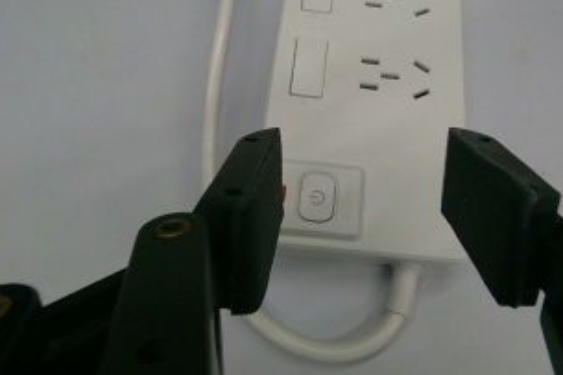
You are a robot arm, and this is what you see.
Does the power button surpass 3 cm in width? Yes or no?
no
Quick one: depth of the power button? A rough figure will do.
15 cm
